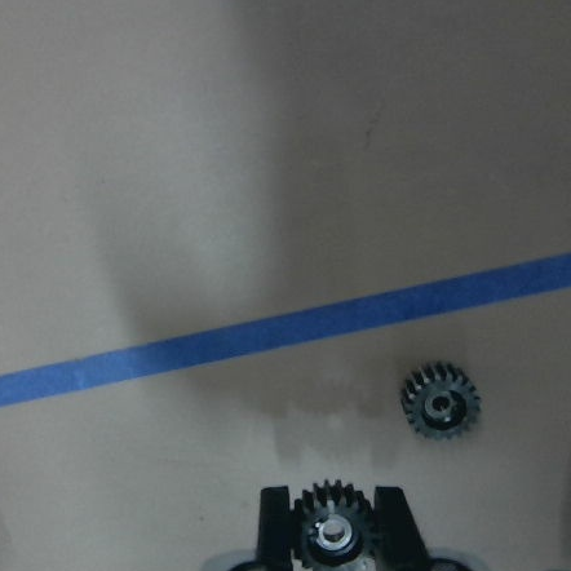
Query: Camera view: the small black gear at [441, 401] left or right of the gripper?
Result: Right.
Query: What's the z-distance of the small black gear at [441, 401] from the camera, in inches? A rough figure will do.
Result: 7 in.
Query: Wrist camera view: which way, up or down, to aim the gripper at the small black gear at [441, 401]?
Result: Up.
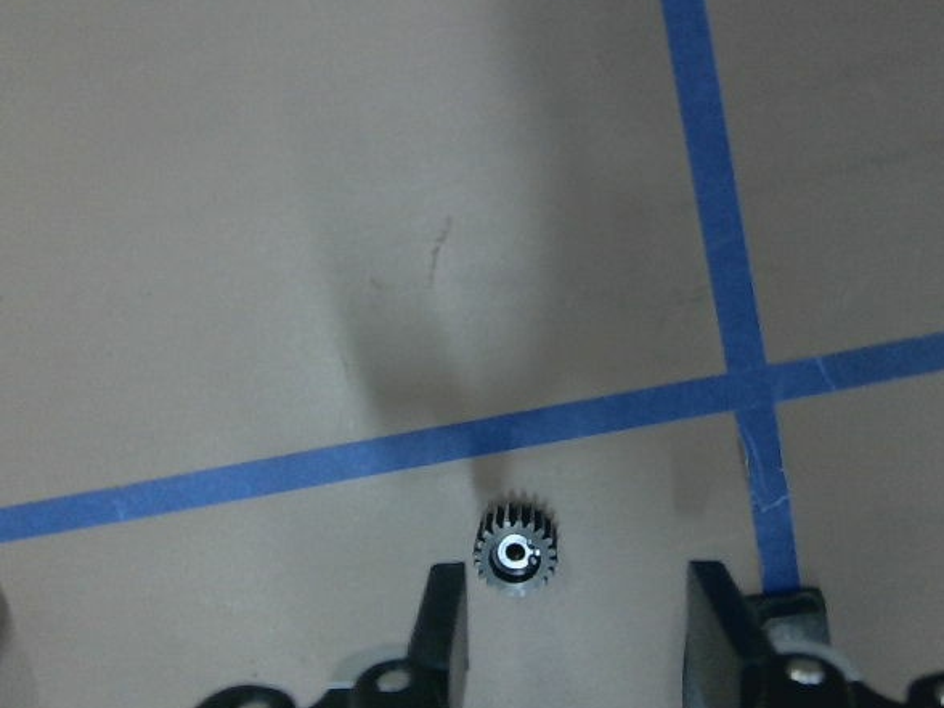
Query: Camera view: the small black gear at [516, 543] left or right of the gripper?
Result: Left.
Query: What's the z-distance of the small black gear at [516, 543] from the camera, in inches? A rough figure will do.
Result: 8 in.
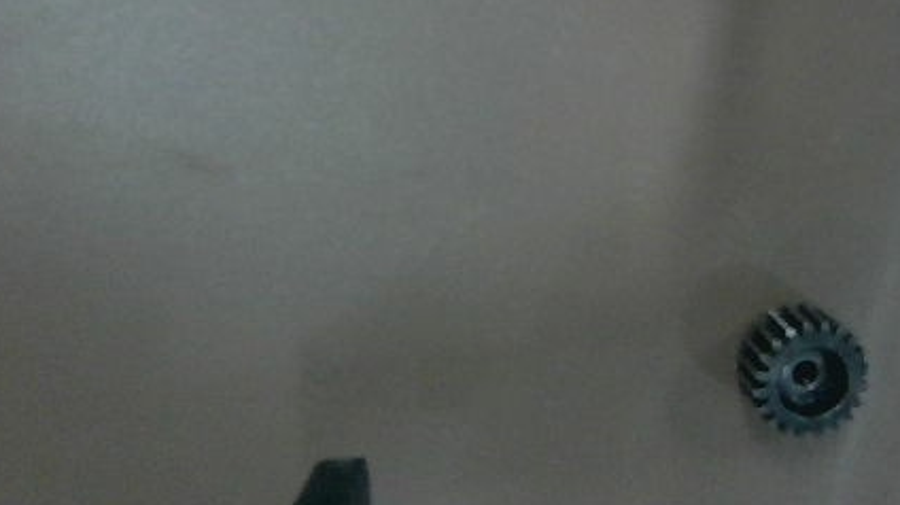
Query: Camera view: the small black gear at [801, 363] left or right of the gripper?
Result: Right.
Query: What's the z-distance of the small black gear at [801, 363] from the camera, in inches? A rough figure will do.
Result: 7 in.
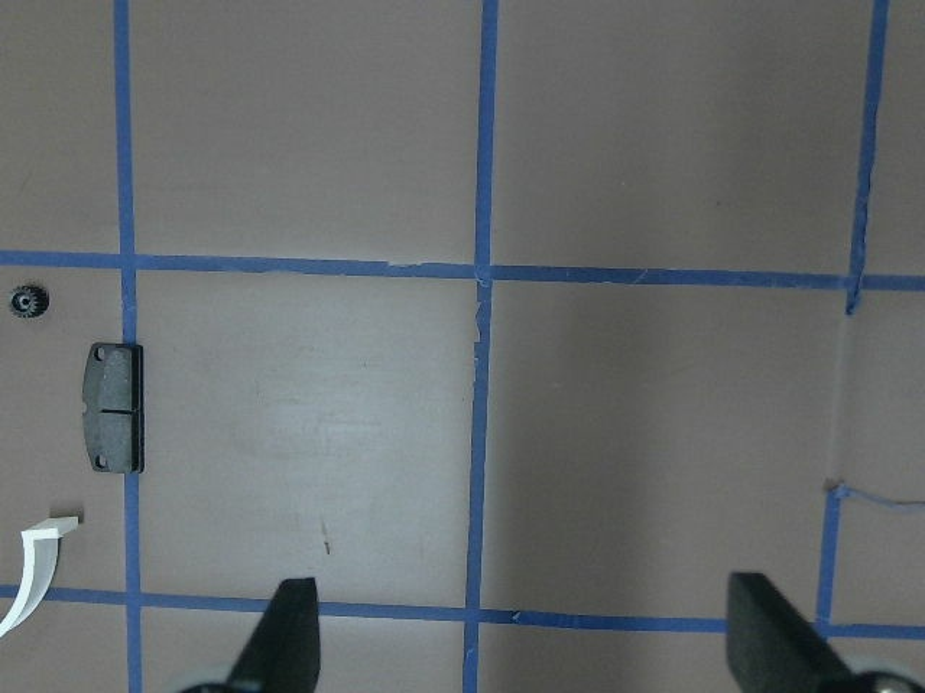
Query: Camera view: the small black gear at [26, 299] left or right of the gripper?
Result: Left.
Query: What's the z-distance of the small black gear at [26, 299] from the camera, in inches? A rough figure will do.
Result: 18 in.
